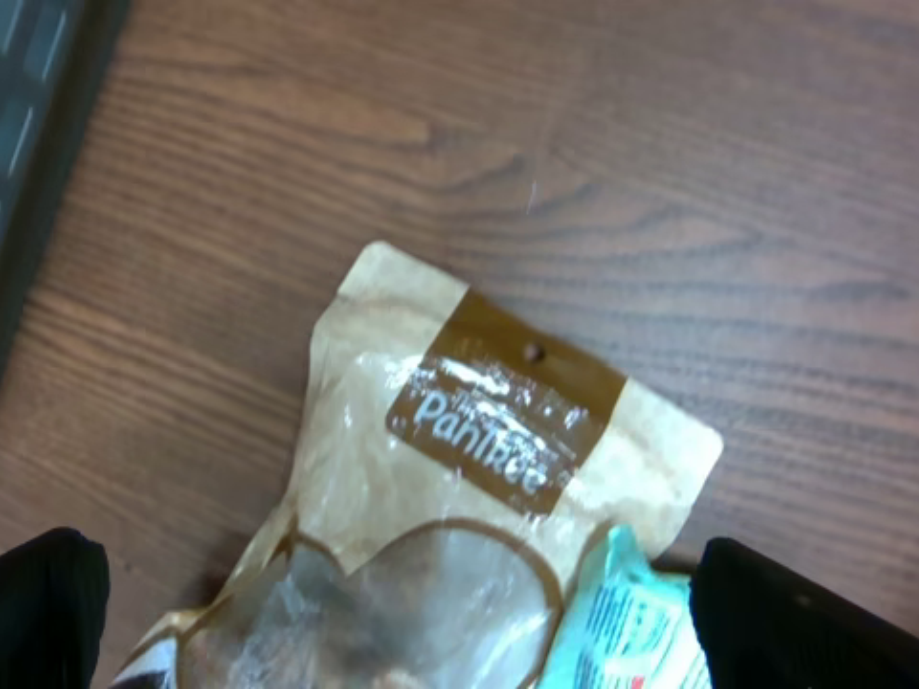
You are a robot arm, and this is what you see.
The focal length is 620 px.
In the photo, the teal packet at x=627, y=647 appears, relative to the tan Panitee pouch at x=487, y=448, more to the right.
The vertical direction in the picture that takes the tan Panitee pouch at x=487, y=448 to the teal packet at x=627, y=647 is down.
